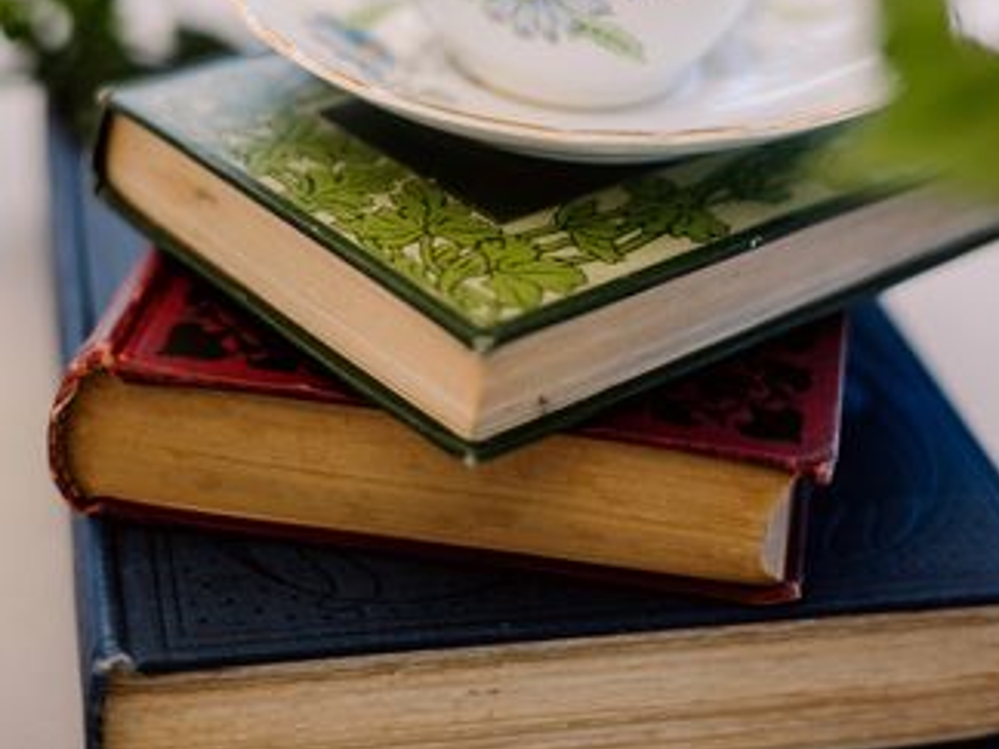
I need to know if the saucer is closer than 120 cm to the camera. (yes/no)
Yes

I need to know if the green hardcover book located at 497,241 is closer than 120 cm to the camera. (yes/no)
Yes

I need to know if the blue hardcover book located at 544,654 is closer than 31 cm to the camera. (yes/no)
No

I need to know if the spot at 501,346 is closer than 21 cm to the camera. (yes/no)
No

